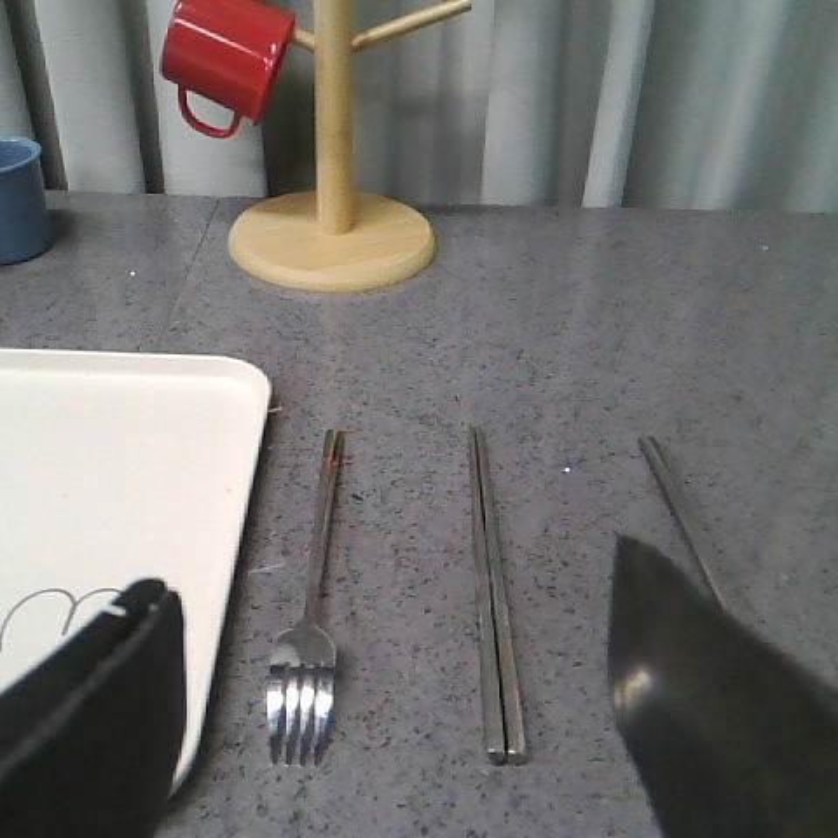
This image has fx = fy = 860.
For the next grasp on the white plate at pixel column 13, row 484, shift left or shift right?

left

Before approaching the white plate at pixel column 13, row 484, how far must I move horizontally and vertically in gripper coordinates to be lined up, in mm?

177 left and 106 down

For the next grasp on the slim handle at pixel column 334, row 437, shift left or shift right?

left

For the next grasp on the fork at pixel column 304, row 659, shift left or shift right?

left

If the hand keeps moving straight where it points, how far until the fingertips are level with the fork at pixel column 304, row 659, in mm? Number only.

161

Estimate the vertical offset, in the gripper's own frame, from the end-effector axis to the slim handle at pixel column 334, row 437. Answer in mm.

100 down

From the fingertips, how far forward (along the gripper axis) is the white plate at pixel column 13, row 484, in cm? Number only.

26.1

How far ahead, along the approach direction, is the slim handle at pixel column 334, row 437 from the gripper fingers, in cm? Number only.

30.3

